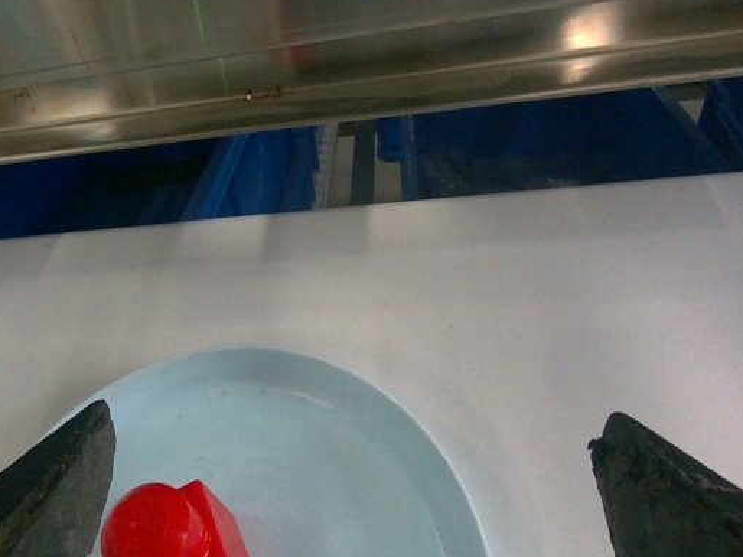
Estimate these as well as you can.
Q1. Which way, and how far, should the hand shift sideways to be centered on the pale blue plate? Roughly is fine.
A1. right by 9 millimetres

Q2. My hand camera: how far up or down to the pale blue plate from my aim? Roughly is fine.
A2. down by 104 millimetres

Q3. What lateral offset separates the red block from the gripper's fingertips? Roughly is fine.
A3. left by 44 millimetres

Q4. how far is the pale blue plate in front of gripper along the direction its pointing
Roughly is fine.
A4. 64 millimetres

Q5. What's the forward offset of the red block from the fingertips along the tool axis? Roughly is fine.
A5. 23 millimetres

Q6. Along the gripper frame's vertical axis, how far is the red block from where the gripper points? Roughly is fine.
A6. down by 67 millimetres

